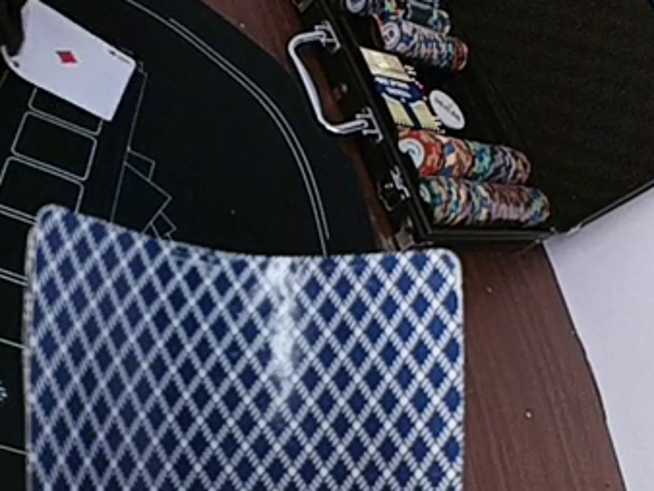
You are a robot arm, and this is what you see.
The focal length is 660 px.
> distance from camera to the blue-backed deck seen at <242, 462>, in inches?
Approximately 2.8 in
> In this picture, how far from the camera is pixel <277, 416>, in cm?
Approximately 7.4 cm
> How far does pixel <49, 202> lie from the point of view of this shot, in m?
Approximately 0.325 m
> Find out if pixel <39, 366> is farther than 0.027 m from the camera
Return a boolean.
True
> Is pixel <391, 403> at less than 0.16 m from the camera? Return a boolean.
True
